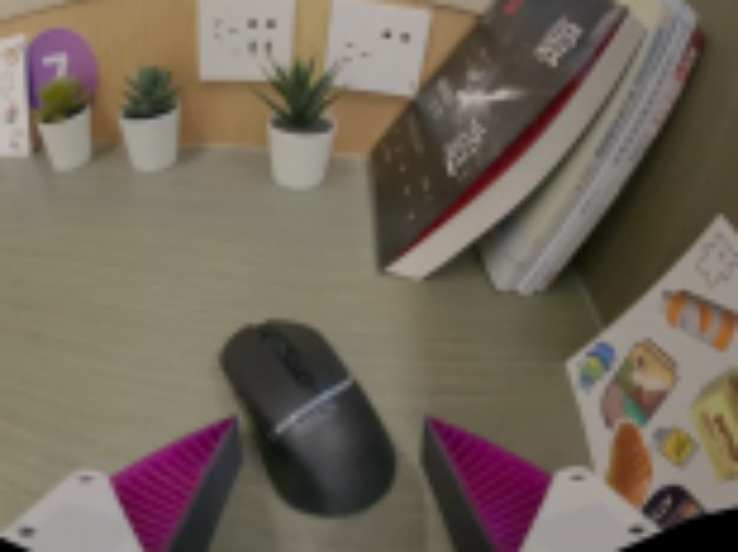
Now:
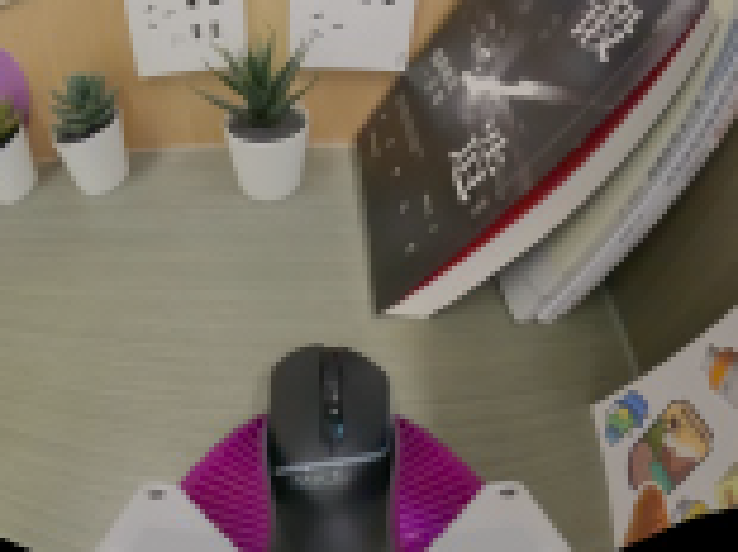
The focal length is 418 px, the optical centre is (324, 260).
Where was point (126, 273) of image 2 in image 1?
[172, 227]
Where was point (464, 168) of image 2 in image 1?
[454, 154]
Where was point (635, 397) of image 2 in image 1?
[603, 347]
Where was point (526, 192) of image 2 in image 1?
[497, 159]
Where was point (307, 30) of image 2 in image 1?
[340, 56]
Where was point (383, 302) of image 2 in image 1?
[385, 260]
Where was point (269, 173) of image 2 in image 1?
[299, 165]
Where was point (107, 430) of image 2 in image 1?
[140, 337]
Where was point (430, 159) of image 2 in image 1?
[429, 153]
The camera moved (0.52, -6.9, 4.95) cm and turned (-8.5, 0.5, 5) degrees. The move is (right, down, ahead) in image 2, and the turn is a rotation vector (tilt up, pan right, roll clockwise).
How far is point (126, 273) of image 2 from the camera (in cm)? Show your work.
In image 1: (172, 227)
Lens distortion: too large to triangulate
Depth: about 25.1 cm
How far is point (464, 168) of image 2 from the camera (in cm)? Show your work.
In image 1: (454, 154)
Lens distortion: too large to triangulate
Depth: about 19.8 cm
